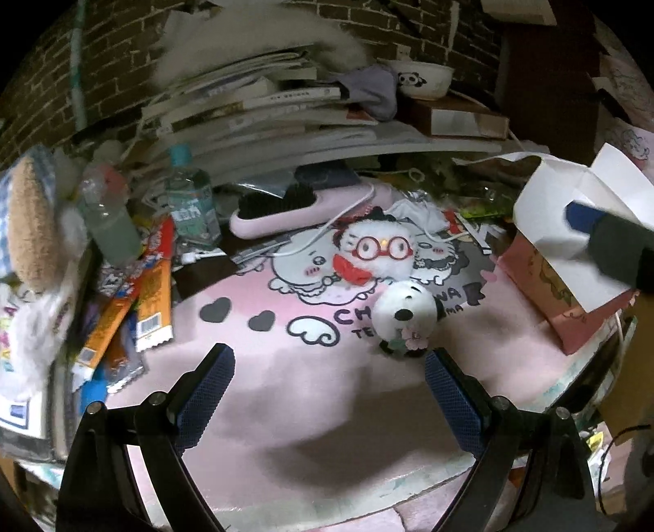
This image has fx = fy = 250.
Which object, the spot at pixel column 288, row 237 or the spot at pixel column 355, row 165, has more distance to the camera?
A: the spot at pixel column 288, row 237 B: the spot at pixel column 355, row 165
B
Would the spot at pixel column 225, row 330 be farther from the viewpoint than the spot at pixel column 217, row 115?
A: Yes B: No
B
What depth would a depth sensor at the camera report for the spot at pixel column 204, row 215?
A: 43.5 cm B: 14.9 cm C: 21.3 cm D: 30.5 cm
C
